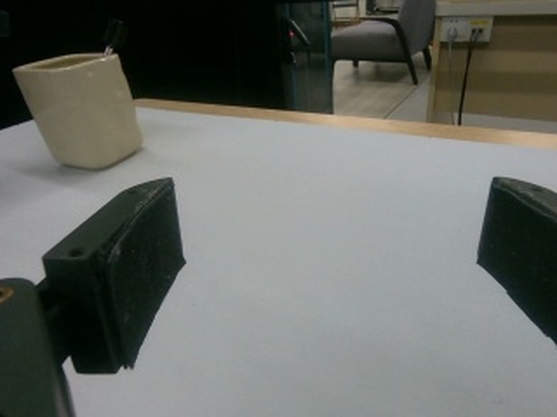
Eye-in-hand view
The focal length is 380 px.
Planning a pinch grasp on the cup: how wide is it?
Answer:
I'd put it at 10.1 cm.
